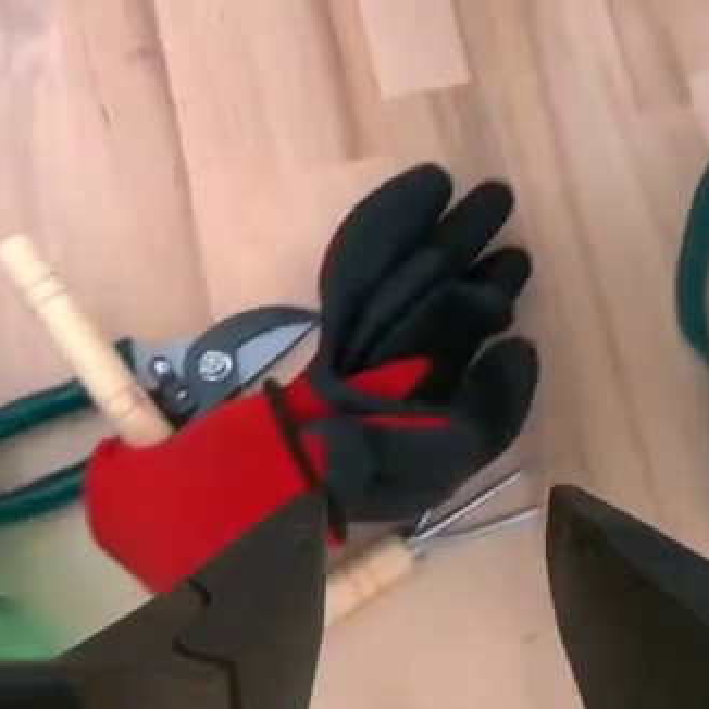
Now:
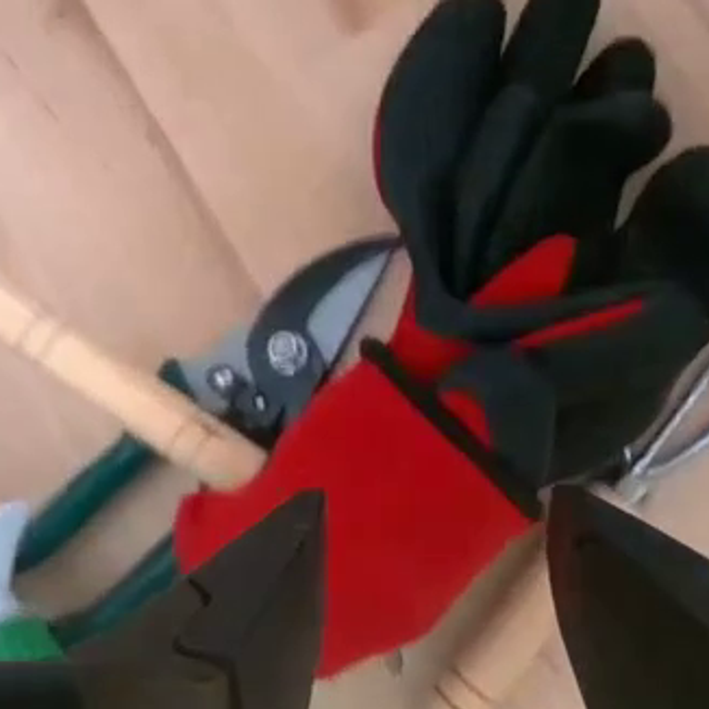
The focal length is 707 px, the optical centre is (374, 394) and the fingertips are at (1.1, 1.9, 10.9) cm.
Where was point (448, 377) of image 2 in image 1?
[311, 425]
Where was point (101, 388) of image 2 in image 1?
[73, 343]
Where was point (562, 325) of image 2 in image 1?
[395, 418]
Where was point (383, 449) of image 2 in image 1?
[253, 455]
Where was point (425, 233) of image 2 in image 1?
[335, 324]
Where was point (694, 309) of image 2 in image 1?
[481, 440]
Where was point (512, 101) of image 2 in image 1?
[426, 259]
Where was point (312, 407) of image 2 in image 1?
[217, 411]
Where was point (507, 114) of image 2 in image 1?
[419, 267]
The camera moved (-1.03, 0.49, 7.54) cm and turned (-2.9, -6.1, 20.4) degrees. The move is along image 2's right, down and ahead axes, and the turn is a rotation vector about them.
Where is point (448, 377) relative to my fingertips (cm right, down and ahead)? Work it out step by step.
In image 1: (311, 425)
Lens distortion: small
With the camera's turn undone = (311, 425) rotated by (2.9, 6.1, -20.4) degrees = (393, 397)
Shift in x = 393 - 448 = -55 px
Pixels from centre = 393 - 374 = 19 px
Depth = (focal length * move right - pixels from centre * move ahead) / shift = (707 * (-1.03) - 19 * 7.54) / (-55) = (-728.21 - 143.26) / (-55) = -871.47 / (-55) = 15.8 cm
Right of the camera = (x - centre x) * depth / focal length = (448 - 374) * 15.8 / 707 = 1.7 cm
Down from the camera = (y - centre y) * depth / focal length = (377 - 394) * 15.8 / 707 = -0.4 cm
Offset = (right, down, depth) - fingertips = (1.7, -0.4, 15.8) - (1.1, 1.9, 10.9) = (0.6, -2.3, 4.9) cm
Between the fingers? no
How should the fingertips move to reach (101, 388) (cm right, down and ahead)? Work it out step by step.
In image 1: (73, 343)
Lens distortion: small
With the camera's turn undone = (73, 343) rotated by (2.9, 6.1, -20.4) degrees = (152, 402)
Shift in x = 152 - 101 = 51 px
Pixels from centre = 152 - 374 = -222 px
Depth = (focal length * move right - pixels from centre * move ahead) / shift = (707 * (-1.03) - (-222) * 7.54) / 51 = (-728.21 - (-1673.88)) / 51 = 945.67 / 51 = 18.5 cm
Right of the camera = (x - centre x) * depth / focal length = (101 - 374) * 18.5 / 707 = -7.1 cm
Down from the camera = (y - centre y) * depth / focal length = (388 - 394) * 18.5 / 707 = -0.2 cm
Offset = (right, down, depth) - fingertips = (-7.1, -0.2, 18.5) - (1.1, 1.9, 10.9) = (-8.2, -2.1, 7.6) cm
Between the fingers? no
